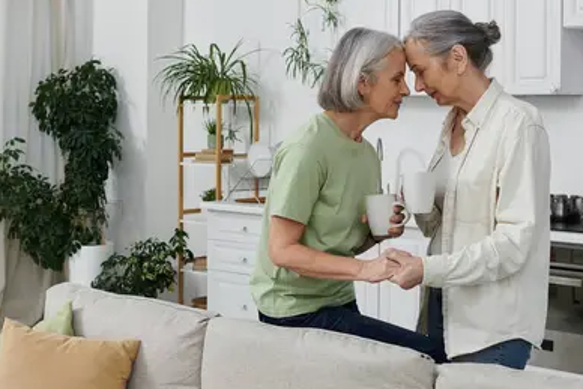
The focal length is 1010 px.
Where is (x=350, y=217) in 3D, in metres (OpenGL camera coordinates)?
(0.15, -0.06, -2.62)

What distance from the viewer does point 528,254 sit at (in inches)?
93.4

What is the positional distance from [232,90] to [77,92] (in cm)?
97

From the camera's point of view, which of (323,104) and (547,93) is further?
(547,93)

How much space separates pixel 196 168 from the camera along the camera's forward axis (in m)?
6.41

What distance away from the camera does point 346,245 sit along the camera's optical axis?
263 centimetres

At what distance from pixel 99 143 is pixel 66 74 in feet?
2.11

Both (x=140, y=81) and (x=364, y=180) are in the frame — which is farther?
(x=140, y=81)

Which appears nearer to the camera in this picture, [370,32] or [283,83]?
[370,32]

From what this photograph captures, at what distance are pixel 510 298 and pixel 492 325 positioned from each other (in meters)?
0.08

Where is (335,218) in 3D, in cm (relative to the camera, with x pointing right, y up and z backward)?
(11, -6, -259)

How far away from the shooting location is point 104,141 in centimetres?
610

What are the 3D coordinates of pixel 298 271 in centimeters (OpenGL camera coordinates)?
(2, -19, -253)

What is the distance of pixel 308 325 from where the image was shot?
2.67 meters

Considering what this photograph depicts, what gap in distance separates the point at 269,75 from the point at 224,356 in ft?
11.8

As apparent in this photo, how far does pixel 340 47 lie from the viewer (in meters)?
2.61

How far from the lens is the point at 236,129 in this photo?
6.24m

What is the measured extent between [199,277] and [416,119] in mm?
1634

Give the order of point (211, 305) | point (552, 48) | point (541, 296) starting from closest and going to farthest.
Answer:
point (541, 296) < point (552, 48) < point (211, 305)

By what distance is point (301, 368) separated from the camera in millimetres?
2521

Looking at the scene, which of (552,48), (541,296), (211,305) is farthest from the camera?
(211,305)

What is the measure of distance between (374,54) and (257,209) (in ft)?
9.47

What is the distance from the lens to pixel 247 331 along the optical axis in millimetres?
2673
